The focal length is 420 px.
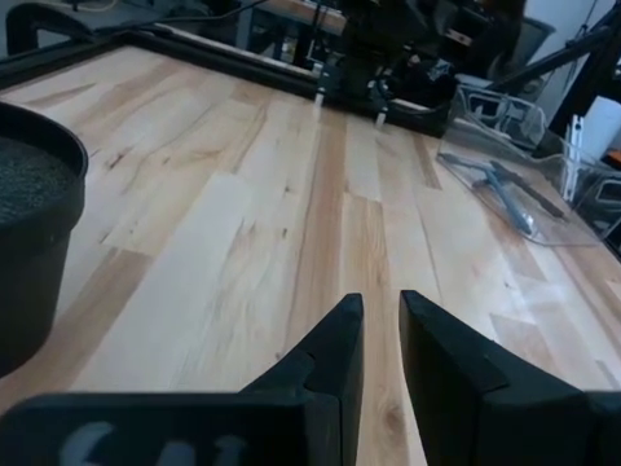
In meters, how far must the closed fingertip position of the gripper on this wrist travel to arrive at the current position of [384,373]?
0.177

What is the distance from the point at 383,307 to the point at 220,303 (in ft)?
0.402

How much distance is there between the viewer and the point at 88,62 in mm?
579

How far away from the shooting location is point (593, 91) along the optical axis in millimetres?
665

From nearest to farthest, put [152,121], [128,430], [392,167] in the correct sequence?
[128,430], [152,121], [392,167]

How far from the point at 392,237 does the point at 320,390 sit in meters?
0.363

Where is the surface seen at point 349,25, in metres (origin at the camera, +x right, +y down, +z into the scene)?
(0.062, -0.324, 0.651)

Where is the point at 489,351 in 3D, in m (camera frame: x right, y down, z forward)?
(0.031, 0.020, 0.069)

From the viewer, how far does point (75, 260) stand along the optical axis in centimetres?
28.3

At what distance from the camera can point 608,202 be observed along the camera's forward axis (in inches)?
19.66

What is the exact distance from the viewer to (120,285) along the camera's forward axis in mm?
276

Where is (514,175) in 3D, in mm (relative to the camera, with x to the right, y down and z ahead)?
(316, -89, 627)

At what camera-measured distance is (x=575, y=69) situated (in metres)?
0.673

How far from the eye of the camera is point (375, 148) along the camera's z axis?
60.8 cm

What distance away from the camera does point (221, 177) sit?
0.420 meters

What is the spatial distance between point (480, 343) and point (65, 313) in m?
0.245

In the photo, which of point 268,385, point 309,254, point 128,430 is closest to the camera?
point 128,430

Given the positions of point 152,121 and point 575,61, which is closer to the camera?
point 152,121

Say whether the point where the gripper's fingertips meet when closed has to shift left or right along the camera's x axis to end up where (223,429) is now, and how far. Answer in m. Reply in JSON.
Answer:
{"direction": "left", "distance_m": 0.025}

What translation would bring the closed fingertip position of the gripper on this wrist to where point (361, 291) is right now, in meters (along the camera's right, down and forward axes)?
(0.023, 0.027, 0.223)

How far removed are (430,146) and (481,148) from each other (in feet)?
0.310

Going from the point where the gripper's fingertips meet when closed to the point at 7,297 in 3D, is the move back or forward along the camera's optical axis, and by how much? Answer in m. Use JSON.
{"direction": "forward", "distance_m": 0.065}

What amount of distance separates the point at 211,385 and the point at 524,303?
11.48 inches

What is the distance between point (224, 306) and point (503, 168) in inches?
20.58

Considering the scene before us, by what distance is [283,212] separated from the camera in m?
0.397

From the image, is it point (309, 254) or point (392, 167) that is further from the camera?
point (392, 167)

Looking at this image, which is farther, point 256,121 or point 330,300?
point 256,121
